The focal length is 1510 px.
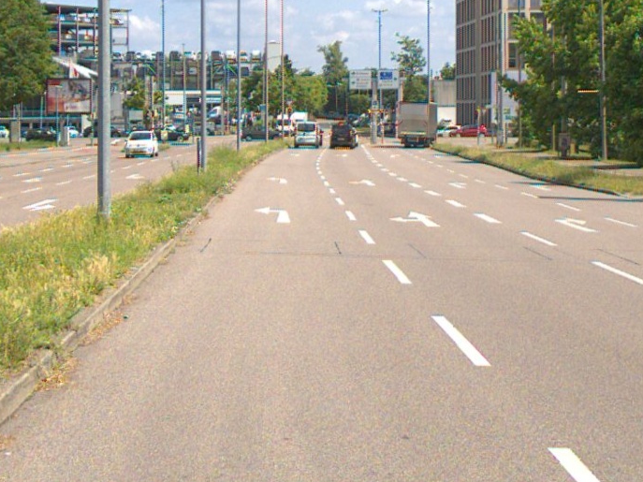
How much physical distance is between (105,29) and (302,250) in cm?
400

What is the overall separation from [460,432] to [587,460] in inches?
33.3

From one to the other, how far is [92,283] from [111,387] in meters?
4.55

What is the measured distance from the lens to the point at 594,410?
8.72 m

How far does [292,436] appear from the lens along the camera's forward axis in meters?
7.74

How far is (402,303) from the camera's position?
14.3 meters

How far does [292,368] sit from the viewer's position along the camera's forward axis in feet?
32.7

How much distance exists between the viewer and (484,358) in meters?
10.6

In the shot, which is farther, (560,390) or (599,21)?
(599,21)

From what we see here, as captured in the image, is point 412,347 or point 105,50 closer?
point 412,347

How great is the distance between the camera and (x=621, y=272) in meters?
18.3

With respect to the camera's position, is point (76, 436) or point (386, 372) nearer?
point (76, 436)

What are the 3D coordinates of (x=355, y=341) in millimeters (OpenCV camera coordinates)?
(254, 713, 11444)

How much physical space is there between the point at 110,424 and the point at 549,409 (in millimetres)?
2585

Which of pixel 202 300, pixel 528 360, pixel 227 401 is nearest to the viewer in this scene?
pixel 227 401

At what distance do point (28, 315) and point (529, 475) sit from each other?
395 centimetres

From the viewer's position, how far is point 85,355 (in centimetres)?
1043

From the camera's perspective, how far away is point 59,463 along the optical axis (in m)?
6.88

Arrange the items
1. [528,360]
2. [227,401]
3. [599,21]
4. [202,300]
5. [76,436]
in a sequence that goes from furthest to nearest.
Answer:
[599,21] > [202,300] > [528,360] > [227,401] > [76,436]

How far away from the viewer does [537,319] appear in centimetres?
1322

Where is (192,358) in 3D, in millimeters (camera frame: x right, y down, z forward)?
(-875, 760, 10297)

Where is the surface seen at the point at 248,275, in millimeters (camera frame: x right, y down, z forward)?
(-811, 363, 16913)

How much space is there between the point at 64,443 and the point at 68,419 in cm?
49
